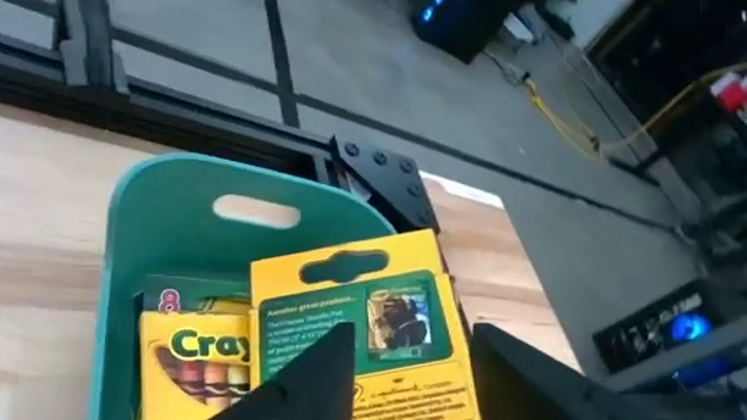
The way the yellow-and-green crayon box at pixel (x=190, y=377) must go, vertically in the frame, to land at the teal tray at pixel (x=170, y=203) is up.
to line up with the gripper, the yellow-and-green crayon box at pixel (x=190, y=377) should go in the frame to the right.
Centring the teal tray at pixel (x=170, y=203) horizontally in the photo means moving it to the right.
